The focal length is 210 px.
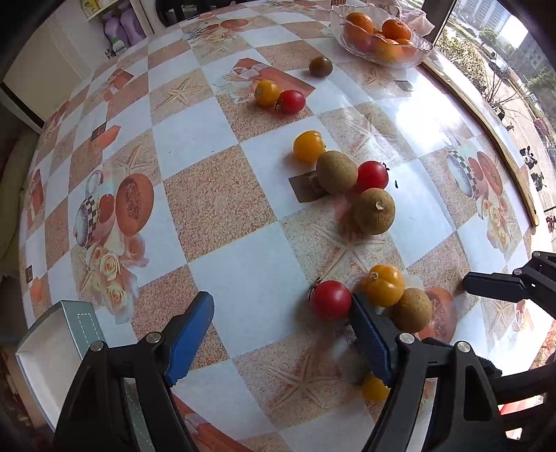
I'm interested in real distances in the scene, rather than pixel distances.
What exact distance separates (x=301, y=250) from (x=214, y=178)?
0.076 metres

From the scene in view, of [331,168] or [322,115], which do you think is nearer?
[331,168]

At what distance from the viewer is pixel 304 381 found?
0.367 feet

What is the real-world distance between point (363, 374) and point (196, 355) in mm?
109

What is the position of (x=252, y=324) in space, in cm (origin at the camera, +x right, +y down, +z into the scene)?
(-1.7, 5.2, 12.0)

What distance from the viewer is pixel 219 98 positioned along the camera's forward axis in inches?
6.10

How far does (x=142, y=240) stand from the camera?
5.16 inches

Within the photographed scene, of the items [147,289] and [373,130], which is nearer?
[147,289]

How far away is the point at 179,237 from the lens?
13.1 centimetres

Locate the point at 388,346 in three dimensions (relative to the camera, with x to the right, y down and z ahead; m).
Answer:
(0.041, 0.042, 0.067)

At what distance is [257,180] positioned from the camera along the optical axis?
5.42 inches

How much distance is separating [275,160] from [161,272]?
10.8 cm

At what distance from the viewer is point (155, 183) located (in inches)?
5.49

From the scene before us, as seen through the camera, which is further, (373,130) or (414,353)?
(373,130)

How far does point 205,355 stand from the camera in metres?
0.116

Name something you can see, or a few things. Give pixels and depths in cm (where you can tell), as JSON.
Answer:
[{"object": "checkered tablecloth", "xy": [215, 205], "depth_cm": 13.5}, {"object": "window", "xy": [514, 52]}]

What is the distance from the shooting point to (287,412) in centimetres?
10.7

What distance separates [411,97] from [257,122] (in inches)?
6.48
